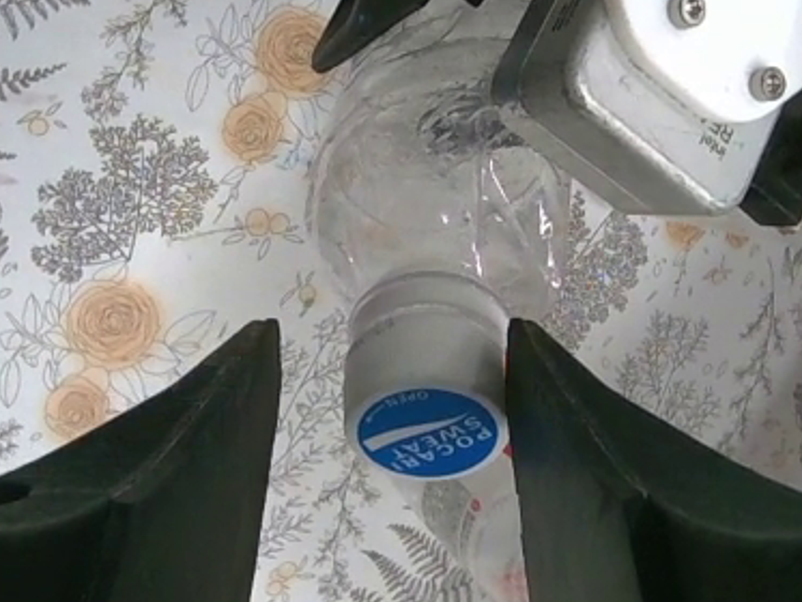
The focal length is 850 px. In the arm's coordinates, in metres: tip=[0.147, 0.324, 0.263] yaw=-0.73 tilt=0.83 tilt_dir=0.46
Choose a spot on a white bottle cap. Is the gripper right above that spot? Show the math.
White bottle cap: pixel (428, 330)
Going straight down, the gripper lands at: (390, 339)
Gap right in the image ≈ 0.005 m
Gap up in the image ≈ 0.002 m
Image right, in the arm's axes = (cos(yaw), sin(yaw)) = (cos(-0.73), sin(-0.73)) = (0.745, -0.667)
Image up, in the arm's axes = (-sin(yaw), cos(yaw)) = (0.667, 0.745)
Move = gap right * image right + gap up * image up = 0.005 * (0.745, -0.667) + 0.002 * (0.667, 0.745) = (0.005, -0.002) m
New position = tip + move = (0.147, 0.324) + (0.005, -0.002) = (0.152, 0.322) m
Length of the move = sqrt(0.005^2 + (-0.002)^2) = 0.005 m
Lined up (within 0.02 m)? 0.005 < 0.02, so yes
